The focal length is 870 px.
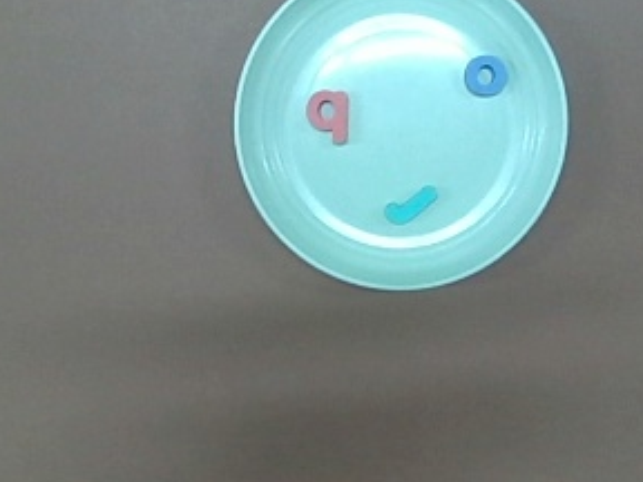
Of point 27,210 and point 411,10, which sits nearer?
point 411,10

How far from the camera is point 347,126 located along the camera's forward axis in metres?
0.53

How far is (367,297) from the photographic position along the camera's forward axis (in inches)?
21.81

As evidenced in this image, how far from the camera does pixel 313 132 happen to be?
53.4cm

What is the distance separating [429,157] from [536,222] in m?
0.08

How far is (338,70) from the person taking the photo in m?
0.53

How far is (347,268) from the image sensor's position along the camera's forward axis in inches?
20.99

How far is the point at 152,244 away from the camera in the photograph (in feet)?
1.82

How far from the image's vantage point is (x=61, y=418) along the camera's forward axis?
0.57 metres

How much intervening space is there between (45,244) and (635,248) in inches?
14.77

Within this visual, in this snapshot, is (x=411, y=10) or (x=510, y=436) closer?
(x=411, y=10)

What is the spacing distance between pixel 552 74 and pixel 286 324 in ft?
0.74

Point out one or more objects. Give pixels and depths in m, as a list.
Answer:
- round pale mint-green plate (284, 179): 0.534 m

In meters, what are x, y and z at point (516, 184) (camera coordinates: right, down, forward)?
(0.120, -0.035, 0.526)

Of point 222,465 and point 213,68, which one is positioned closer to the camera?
point 213,68

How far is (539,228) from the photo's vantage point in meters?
0.54

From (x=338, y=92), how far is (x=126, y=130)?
0.14 meters

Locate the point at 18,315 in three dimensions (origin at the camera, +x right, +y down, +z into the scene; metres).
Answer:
(-0.195, 0.048, 0.566)
